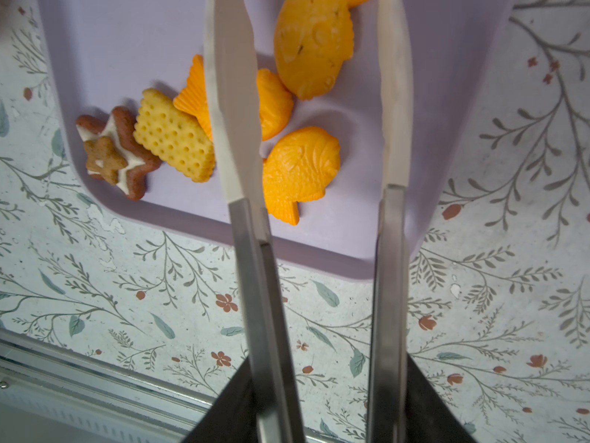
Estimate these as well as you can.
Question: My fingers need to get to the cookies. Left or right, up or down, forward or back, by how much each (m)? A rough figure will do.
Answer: left: 0.01 / up: 0.05 / forward: 0.06

